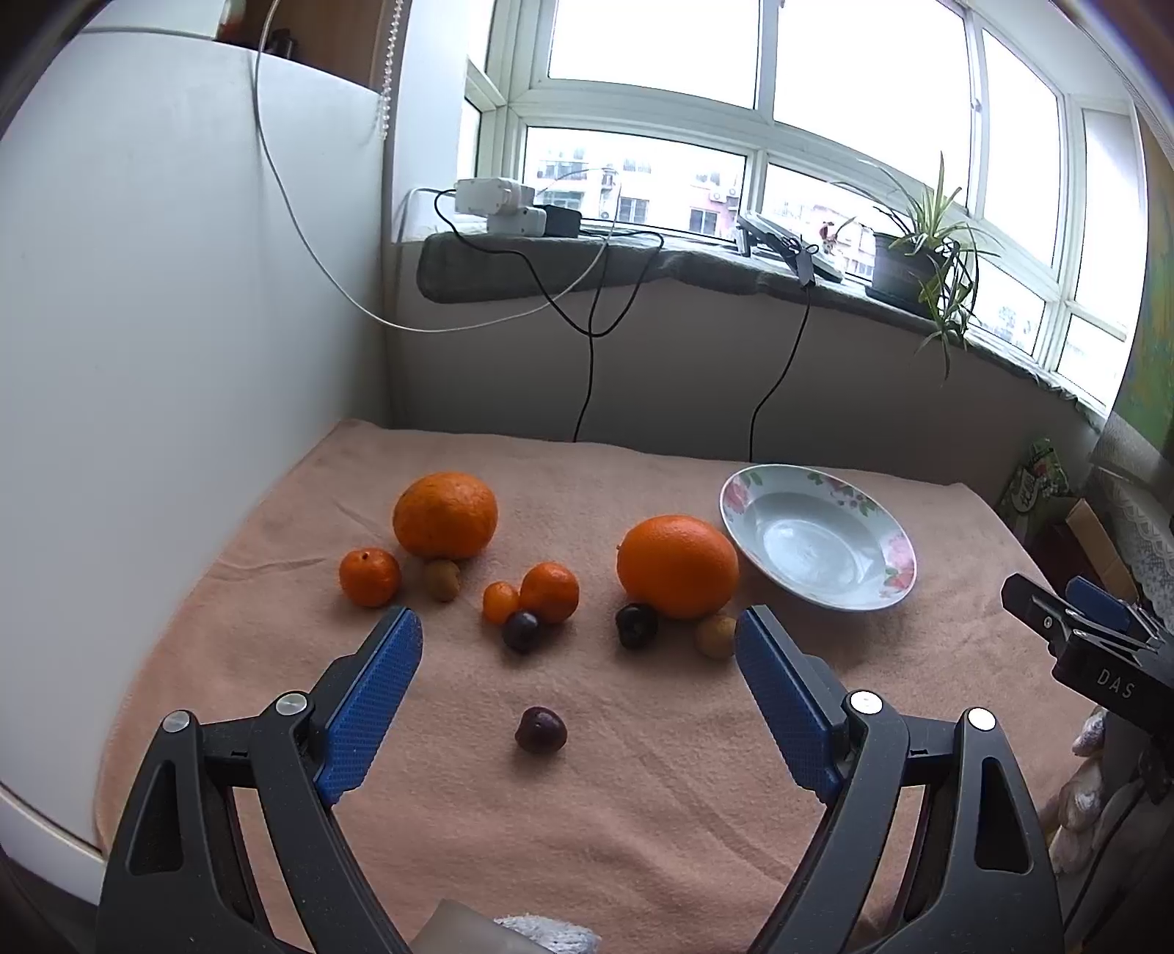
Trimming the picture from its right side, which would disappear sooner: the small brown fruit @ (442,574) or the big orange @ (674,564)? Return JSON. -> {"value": "the big orange"}
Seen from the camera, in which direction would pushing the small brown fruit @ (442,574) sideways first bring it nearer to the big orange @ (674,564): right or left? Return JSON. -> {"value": "right"}
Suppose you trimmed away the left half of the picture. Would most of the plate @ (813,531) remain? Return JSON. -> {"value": "yes"}
